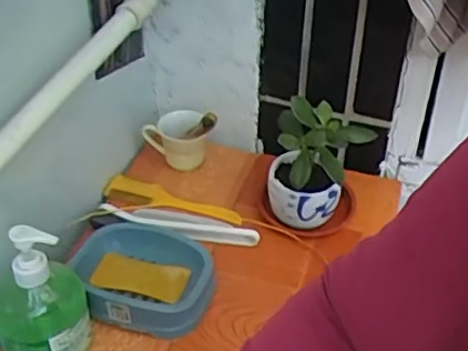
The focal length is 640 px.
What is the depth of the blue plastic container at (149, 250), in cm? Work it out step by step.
Opposite edges: (68, 265), (214, 265)
Physical size ≈ 16.8 cm
Size in the image = 214 - 68 = 146 px
Depth = focal length × physical size / size in the image = 640 × 16.8 / 146 = 73.6 cm
